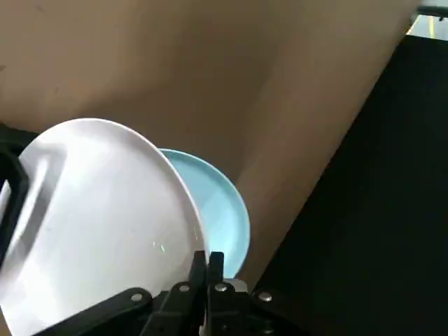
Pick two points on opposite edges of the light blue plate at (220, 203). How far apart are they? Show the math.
Actual size ≈ 12.3 cm
Edges: (191, 154), (243, 260)
Apparent size = √((243 − 191)² + (260 − 154)²) = 118 px
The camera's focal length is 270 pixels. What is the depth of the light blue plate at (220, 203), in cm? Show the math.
Depth = focal length × actual size / apparent size = 270 × 12.3 / 118 = 28.1 cm
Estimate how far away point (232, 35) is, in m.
0.30
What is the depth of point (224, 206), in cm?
28.6
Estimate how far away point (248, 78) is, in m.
0.35
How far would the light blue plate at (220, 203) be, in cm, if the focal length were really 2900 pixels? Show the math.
Depth = focal length × actual size / apparent size = 2900 × 12.3 / 118 = 302.3 cm
